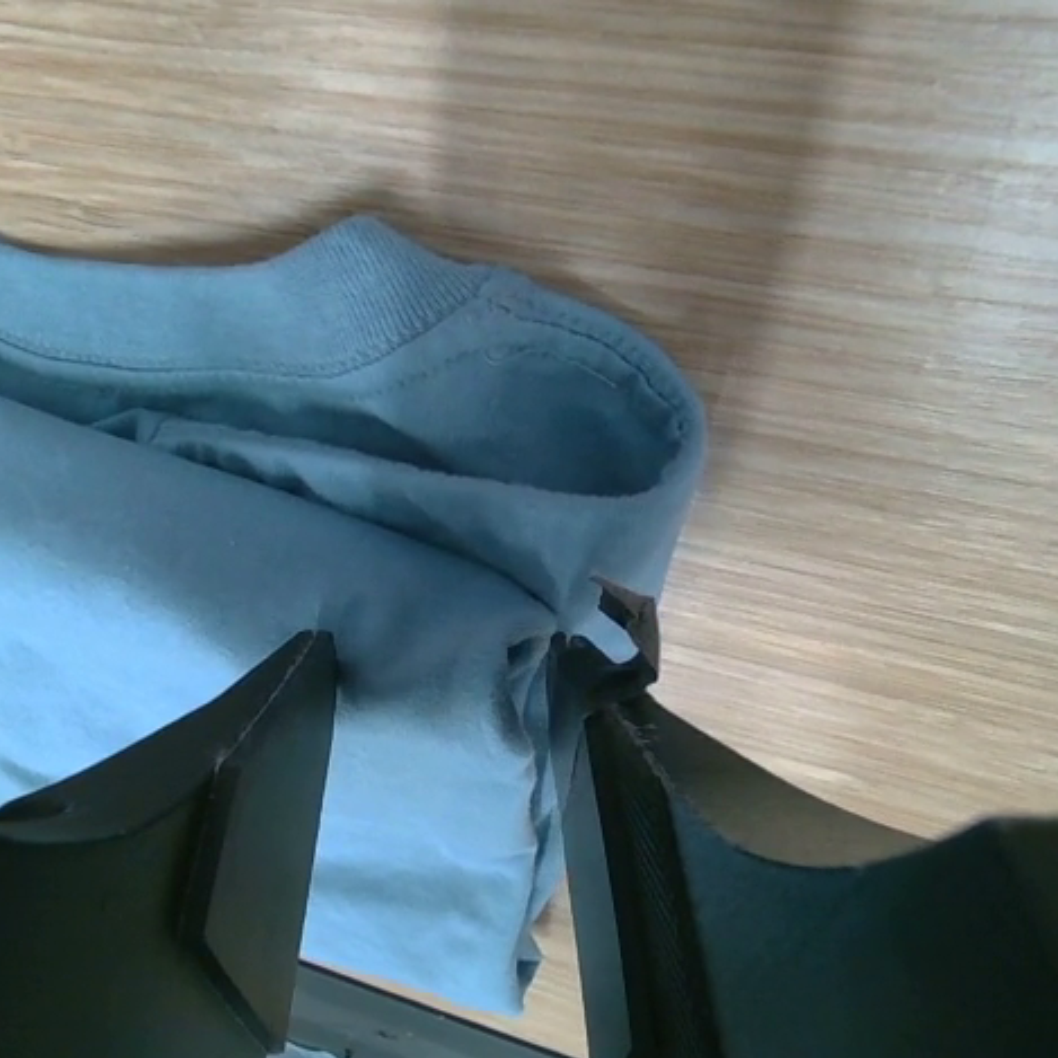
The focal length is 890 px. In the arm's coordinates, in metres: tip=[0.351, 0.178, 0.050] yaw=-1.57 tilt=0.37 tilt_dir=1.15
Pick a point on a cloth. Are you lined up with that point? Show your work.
Cloth: at (41, 490)
Where the gripper would land: (440, 643)
Error right in the picture ≈ -0.082 m
Error up in the picture ≈ 0.008 m
Picture right, in the arm's axes = (cos(yaw), sin(yaw)) = (cos(-1.57), sin(-1.57)) = (0.001, -1.000)
Picture up, in the arm's axes = (-sin(yaw), cos(yaw)) = (1.000, 0.001)
Move = error right × picture right + error up × picture up = -0.082 × (0.001, -1.000) + 0.008 × (1.000, 0.001) = (0.008, 0.082) m
Target = tip + move = (0.351, 0.178) + (0.008, 0.082) = (0.359, 0.260) m
Length of the move = √(0.008² + 0.082²) = 0.082 m
Lined up (within 0.02 m)? 0.082 ≥ 0.02, so no
